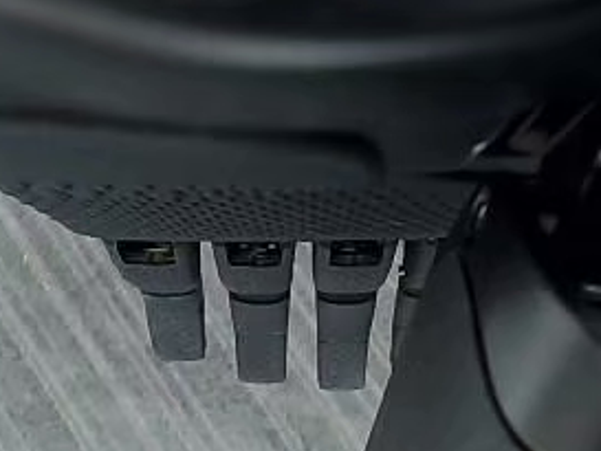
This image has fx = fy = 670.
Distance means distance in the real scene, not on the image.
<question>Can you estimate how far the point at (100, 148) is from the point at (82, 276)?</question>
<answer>53.3 centimetres</answer>
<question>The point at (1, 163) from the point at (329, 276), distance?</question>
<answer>6.8 centimetres</answer>
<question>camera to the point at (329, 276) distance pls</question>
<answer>12.9 centimetres</answer>
